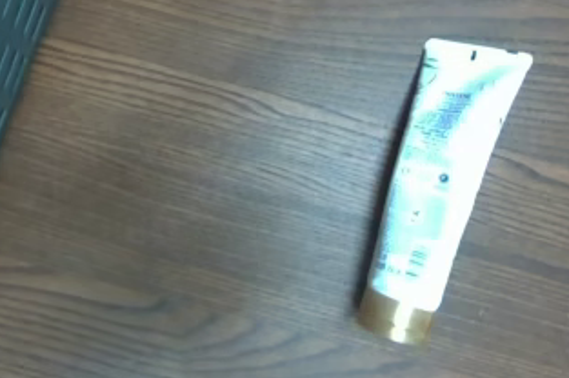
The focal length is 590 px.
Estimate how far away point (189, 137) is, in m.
0.438
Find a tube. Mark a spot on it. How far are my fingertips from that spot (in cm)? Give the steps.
Where the fingertips would meet: at (253, 312), depth ≈ 9.5 cm
Tube: at (471, 75), depth ≈ 42.4 cm
Ahead = object depth - fingertip depth = 42.4 - 9.5 = 32.9 cm
Right of the fingertips ≈ 15.4 cm
Down from the fingertips ≈ -5.4 cm
Straight-line distance = √(ahead² + right² + down²) = √(32.9² + 15.4² + (-5.4)²) = 36.7 cm
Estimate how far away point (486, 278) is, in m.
0.428
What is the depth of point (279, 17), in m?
0.452
